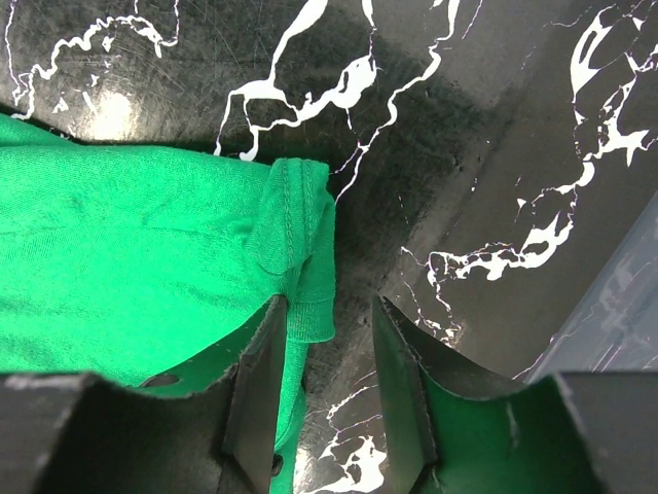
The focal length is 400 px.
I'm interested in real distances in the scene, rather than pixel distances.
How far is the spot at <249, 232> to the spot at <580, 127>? Looks like 0.137 m.
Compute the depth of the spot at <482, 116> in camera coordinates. The depth is 0.156 m.
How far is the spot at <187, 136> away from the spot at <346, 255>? Roughly 0.079 m.
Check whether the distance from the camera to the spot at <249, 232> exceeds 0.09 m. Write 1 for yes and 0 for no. 1
